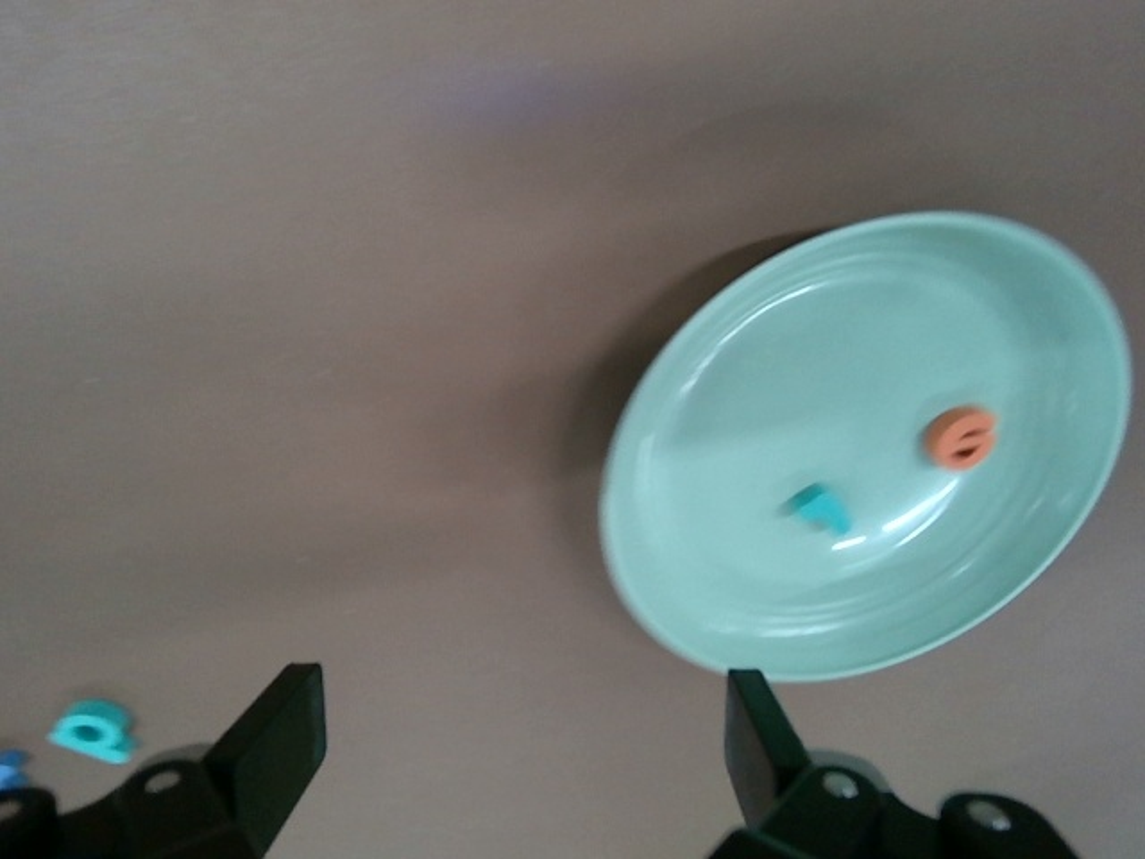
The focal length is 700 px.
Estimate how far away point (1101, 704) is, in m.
0.374
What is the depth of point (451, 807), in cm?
36.2
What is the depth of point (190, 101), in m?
0.197
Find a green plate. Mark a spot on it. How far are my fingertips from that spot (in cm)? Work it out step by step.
Where the fingertips would meet: pixel (531, 684), depth ≈ 16.4 cm
Green plate: pixel (750, 394), depth ≈ 25.7 cm
Forward = object depth - fingertip depth = 25.7 - 16.4 = 9.3 cm
Right of the fingertips ≈ 7.5 cm
Down from the fingertips ≈ -7.4 cm
Total distance = sqrt(forward^2 + right^2 + down^2) = sqrt(9.3^2 + 7.5^2 + (-7.4)^2) = 14.1 cm
